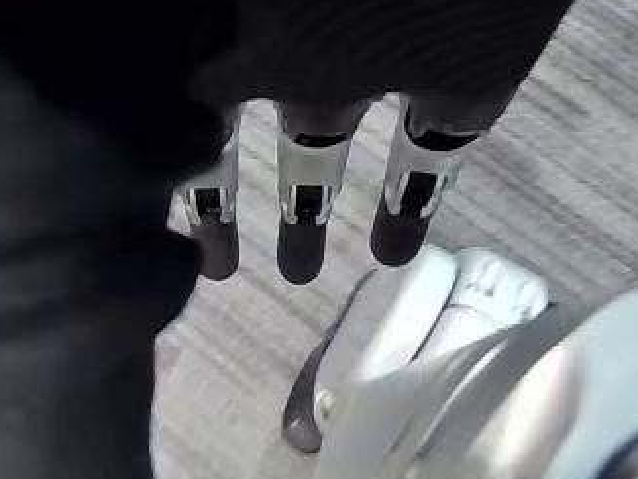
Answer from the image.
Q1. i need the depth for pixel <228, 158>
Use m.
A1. 0.140 metres

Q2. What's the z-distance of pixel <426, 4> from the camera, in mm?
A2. 72 millimetres

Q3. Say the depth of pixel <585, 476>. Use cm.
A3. 10.8 centimetres

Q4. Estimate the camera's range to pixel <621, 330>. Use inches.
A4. 5.5 inches

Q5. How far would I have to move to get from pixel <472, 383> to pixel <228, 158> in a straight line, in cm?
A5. 9.1 centimetres

